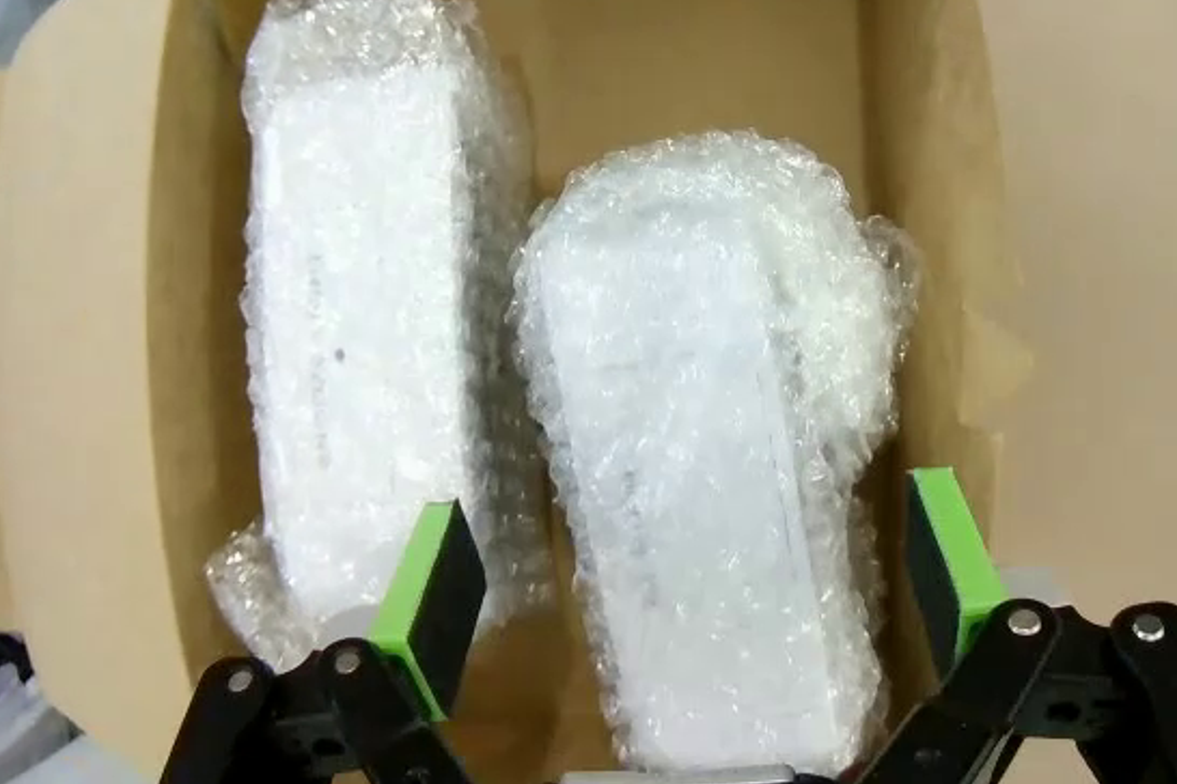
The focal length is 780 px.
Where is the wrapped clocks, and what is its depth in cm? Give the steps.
Position in the image: (705, 470)
Endpoints: (545, 447), (874, 455)
Apparent span = √((874 - 545)² + (455 - 447)²) = 329 px
Actual span ≈ 6.9 cm
Distance from the camera = focal length × actual span / apparent span = 780 × 6.9 / 329 = 16.4 cm
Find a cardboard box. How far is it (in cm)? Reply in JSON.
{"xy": [932, 145], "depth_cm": 17.4}
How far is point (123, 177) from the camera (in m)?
0.157
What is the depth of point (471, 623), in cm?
13.0
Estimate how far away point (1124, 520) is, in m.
0.230
